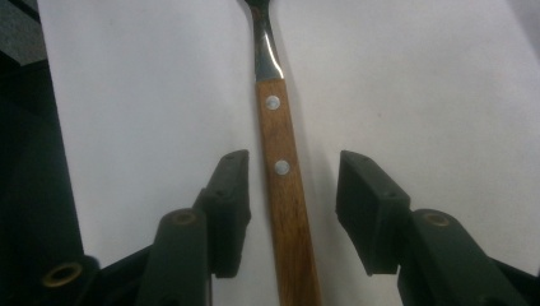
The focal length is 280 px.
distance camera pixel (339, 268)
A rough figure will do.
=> 115 millimeters or so.
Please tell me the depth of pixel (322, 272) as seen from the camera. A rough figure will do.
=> About 116 millimeters from the camera.
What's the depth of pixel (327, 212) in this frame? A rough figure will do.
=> 119 millimeters from the camera.
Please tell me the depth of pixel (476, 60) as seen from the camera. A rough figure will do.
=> Maybe 125 millimeters.
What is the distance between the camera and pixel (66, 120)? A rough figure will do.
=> 131 millimeters or so.
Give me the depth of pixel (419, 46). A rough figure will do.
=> Looks like 128 millimeters.
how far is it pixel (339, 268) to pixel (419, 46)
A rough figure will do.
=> I'd say 106 millimeters.
